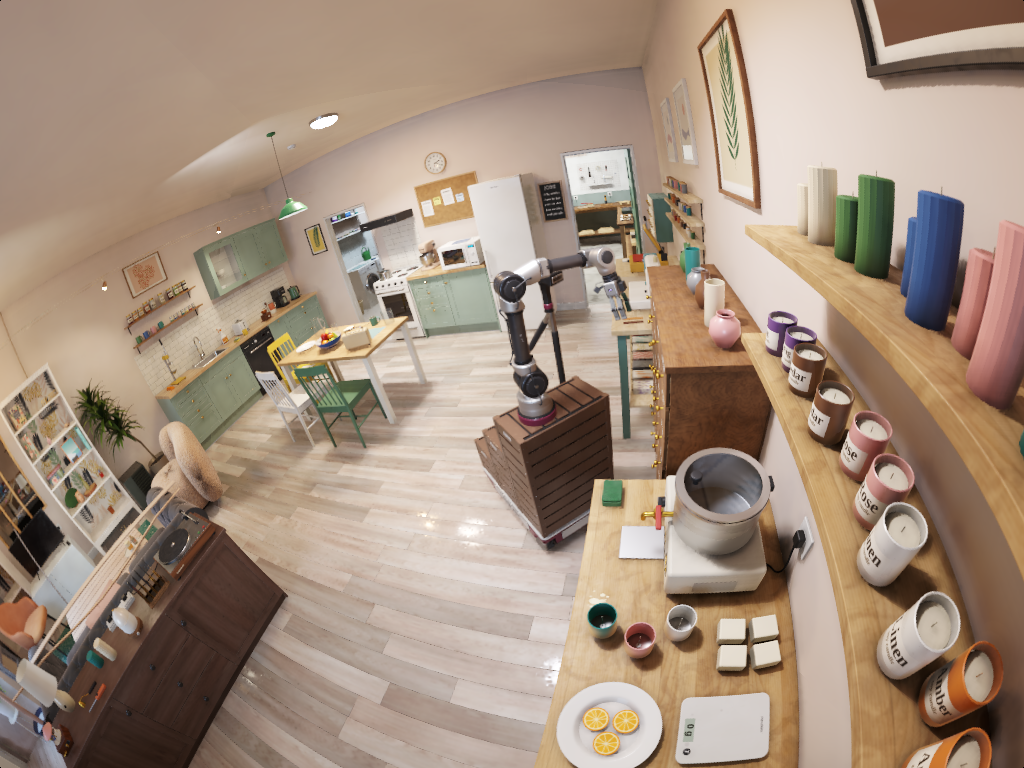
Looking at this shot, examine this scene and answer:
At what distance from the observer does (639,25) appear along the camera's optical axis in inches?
73.04

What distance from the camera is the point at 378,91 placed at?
2.564 metres

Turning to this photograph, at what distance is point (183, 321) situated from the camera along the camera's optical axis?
12.858 feet

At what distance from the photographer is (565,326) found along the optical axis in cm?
459.0

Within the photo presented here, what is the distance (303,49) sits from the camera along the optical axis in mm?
1303

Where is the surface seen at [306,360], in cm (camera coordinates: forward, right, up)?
(338.2, -199.9, 22.9)

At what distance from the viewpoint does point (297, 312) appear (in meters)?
5.427

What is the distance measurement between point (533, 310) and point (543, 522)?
301.2 cm

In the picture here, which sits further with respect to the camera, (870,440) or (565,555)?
(565,555)

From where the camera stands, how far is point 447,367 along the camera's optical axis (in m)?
4.299

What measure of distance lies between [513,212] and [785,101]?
11.591ft

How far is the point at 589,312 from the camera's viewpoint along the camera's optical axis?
4.817m

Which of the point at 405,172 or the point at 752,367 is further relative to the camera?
the point at 405,172

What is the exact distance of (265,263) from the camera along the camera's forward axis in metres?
4.952

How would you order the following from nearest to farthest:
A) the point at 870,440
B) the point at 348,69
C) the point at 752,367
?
the point at 870,440
the point at 752,367
the point at 348,69

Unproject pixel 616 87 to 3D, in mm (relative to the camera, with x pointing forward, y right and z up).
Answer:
(3302, 1166, 3308)

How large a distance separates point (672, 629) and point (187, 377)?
17.836 feet

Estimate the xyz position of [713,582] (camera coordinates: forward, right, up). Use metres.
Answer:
(0.802, 0.515, -0.507)

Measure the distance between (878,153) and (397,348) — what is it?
5.258 meters

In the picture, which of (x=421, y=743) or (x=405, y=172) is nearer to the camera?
(x=421, y=743)

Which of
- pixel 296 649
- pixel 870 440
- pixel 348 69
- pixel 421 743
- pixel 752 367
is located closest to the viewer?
pixel 870 440

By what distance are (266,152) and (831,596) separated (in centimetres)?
514.0

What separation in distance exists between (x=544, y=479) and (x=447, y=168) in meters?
4.206
